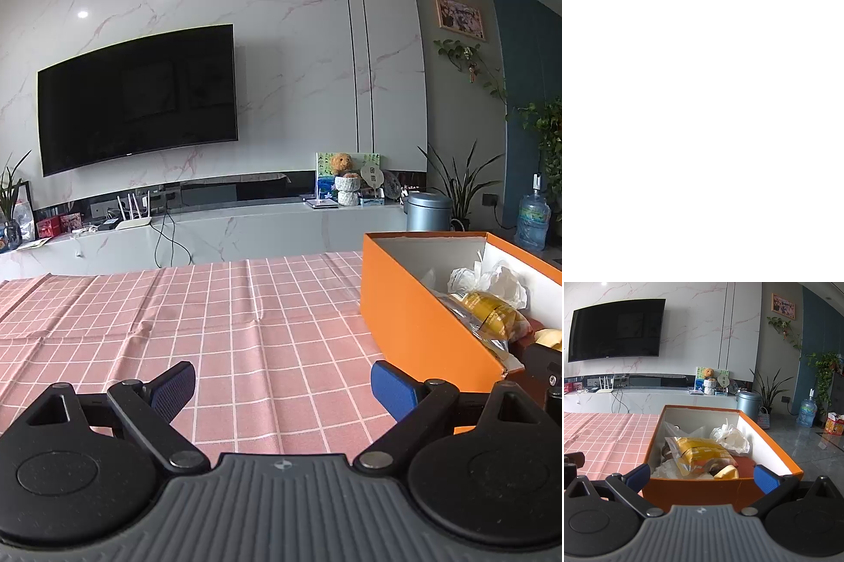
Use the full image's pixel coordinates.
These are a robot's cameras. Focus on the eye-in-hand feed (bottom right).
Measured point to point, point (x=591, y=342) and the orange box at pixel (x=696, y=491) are 1.99 m apart.
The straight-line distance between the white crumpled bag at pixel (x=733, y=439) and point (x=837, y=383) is 2.62 m.
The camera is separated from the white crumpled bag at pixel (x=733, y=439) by 0.36 m.
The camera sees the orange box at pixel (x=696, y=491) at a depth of 0.16 m.
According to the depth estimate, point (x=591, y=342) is 1.34 m from the camera.
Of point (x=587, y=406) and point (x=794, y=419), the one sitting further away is point (x=794, y=419).
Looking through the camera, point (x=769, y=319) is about 1.70 m away.
